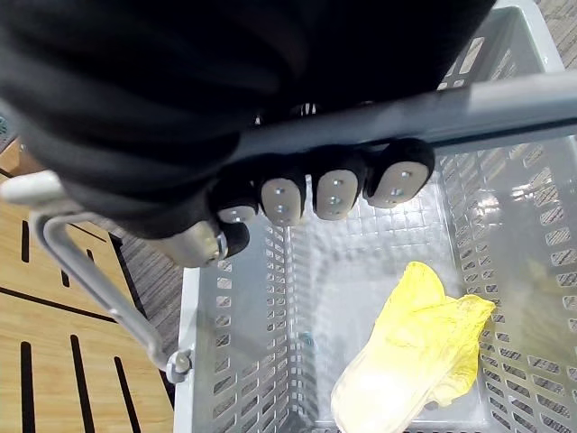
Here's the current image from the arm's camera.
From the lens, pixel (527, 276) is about 19.0 centimetres away.
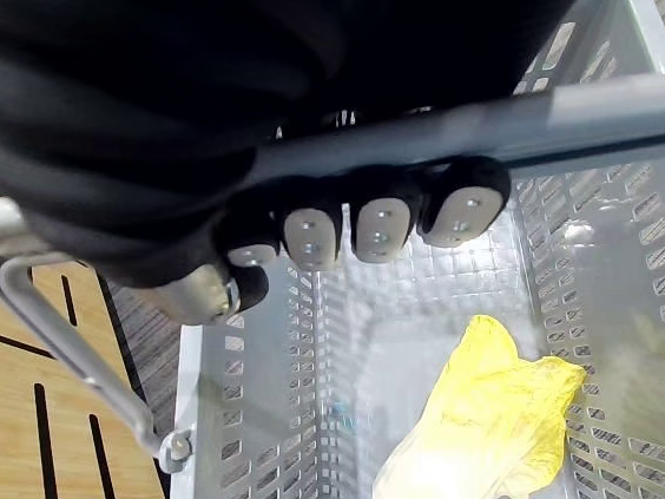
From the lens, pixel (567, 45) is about 23.7 centimetres away.
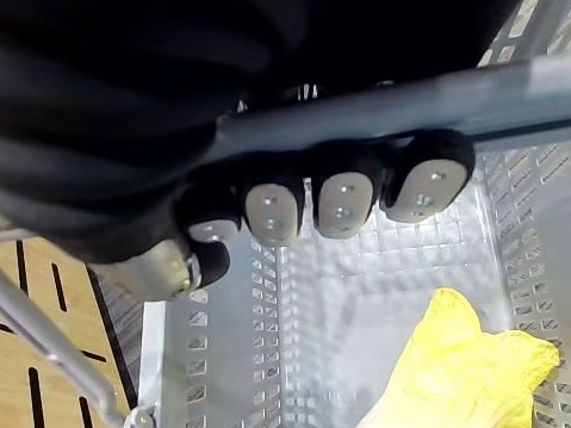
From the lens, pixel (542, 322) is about 25.3 centimetres away.
